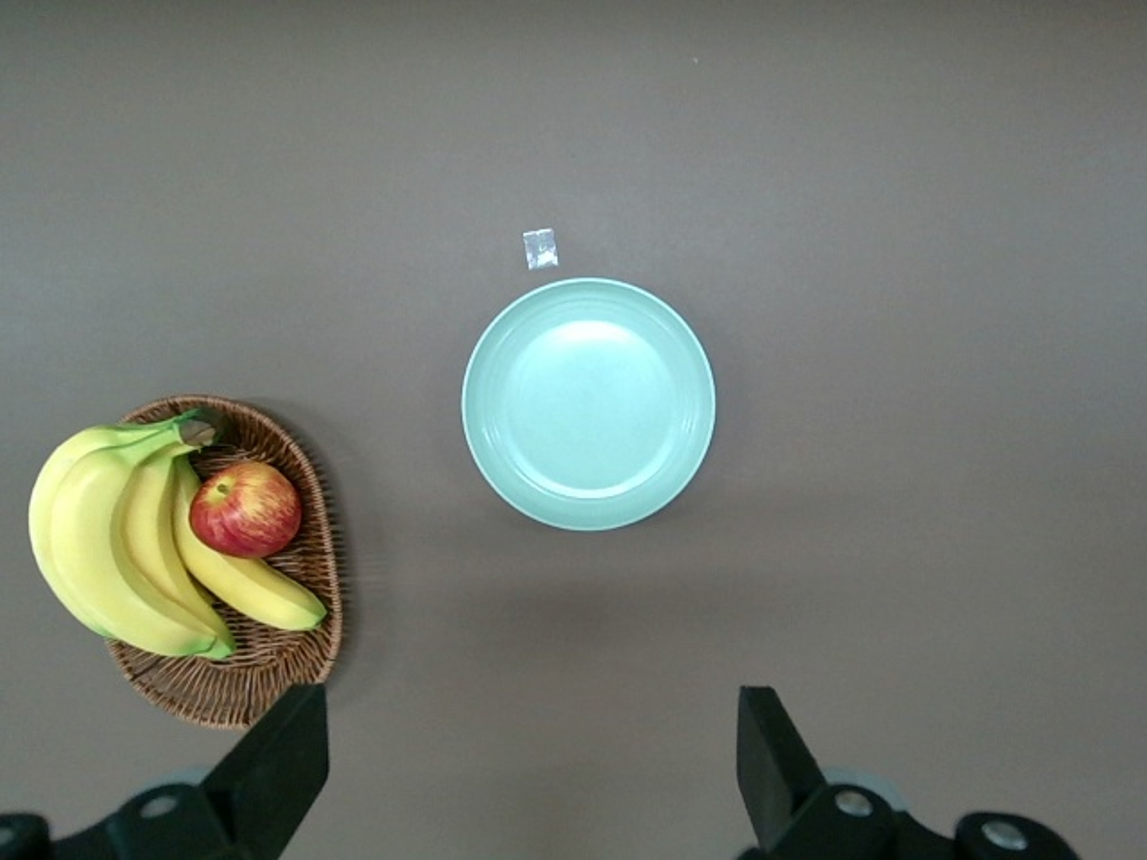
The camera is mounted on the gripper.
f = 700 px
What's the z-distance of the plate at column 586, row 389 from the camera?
56.0 cm

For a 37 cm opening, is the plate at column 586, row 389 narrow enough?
Yes

